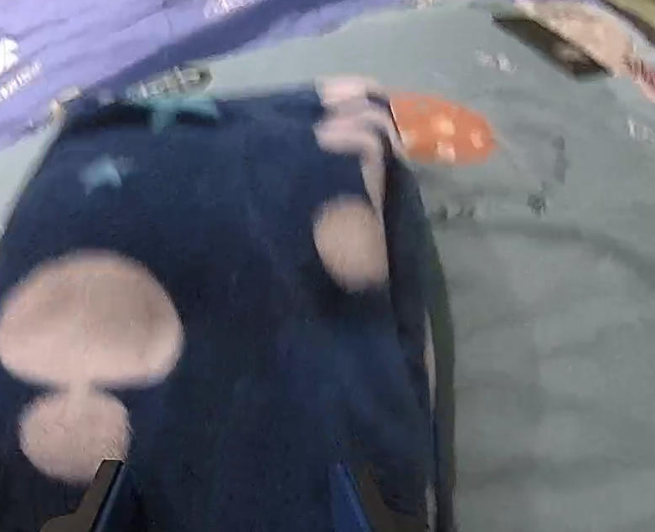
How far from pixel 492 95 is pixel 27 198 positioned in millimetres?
341

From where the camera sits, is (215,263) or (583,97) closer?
(215,263)

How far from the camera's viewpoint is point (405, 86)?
40.3 centimetres

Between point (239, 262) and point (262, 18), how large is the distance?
0.715 m

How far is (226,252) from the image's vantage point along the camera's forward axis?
6.37 inches

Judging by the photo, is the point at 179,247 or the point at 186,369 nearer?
the point at 186,369

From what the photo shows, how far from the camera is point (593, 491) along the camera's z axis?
158 millimetres

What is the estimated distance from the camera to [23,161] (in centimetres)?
47.0

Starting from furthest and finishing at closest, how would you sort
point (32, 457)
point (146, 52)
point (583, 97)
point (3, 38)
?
1. point (3, 38)
2. point (146, 52)
3. point (583, 97)
4. point (32, 457)

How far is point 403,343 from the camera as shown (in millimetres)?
162

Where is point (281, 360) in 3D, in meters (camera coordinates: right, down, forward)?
(-0.012, 0.026, 0.139)

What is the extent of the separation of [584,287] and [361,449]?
0.159 metres

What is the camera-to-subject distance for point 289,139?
0.695 feet

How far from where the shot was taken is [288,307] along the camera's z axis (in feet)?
0.493

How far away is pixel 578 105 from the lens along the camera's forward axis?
37.4cm

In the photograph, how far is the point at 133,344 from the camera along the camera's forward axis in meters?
0.138

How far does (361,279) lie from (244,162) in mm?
72

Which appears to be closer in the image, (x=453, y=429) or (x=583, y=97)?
(x=453, y=429)

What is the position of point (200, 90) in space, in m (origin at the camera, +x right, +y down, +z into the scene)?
(-0.114, -0.171, 0.466)

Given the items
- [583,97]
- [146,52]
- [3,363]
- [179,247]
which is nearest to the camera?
[3,363]

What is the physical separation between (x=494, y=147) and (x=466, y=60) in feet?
0.575

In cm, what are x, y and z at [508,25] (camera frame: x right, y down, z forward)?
(22.1, -28.4, 53.7)

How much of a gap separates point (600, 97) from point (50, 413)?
0.462 meters
